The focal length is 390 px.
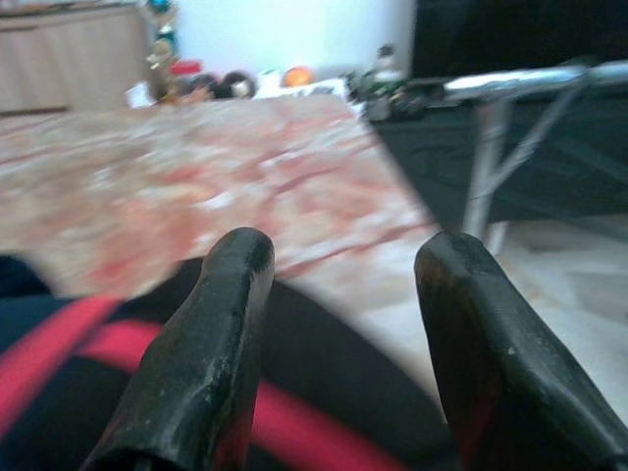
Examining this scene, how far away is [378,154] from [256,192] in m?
0.160

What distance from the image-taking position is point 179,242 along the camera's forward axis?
326mm

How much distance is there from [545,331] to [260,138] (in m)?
0.500

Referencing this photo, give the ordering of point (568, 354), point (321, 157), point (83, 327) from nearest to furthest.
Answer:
point (568, 354) < point (83, 327) < point (321, 157)

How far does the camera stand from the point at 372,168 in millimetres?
434

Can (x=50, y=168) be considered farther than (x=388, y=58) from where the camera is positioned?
No

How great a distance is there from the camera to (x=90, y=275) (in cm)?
29.5

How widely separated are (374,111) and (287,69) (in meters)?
0.403

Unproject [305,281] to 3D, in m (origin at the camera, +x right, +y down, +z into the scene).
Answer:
(-0.006, 0.031, 0.279)

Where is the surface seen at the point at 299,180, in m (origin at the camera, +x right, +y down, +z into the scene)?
(-0.015, -0.061, 0.414)

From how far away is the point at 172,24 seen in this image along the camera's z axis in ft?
3.872

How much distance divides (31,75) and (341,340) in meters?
0.926

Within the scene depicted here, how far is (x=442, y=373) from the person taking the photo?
0.081m

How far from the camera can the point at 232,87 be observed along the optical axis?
119.3 centimetres

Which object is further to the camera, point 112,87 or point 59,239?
point 112,87

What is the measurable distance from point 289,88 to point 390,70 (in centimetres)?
34.6

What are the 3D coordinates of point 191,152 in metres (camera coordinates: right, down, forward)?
(-0.156, -0.108, 0.499)

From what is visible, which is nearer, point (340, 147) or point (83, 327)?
point (83, 327)

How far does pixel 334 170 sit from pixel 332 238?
0.136m

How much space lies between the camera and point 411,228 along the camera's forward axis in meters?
0.329

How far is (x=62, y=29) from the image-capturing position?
0.804 m

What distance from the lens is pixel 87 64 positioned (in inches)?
33.94

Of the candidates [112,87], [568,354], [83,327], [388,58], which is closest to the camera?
[568,354]
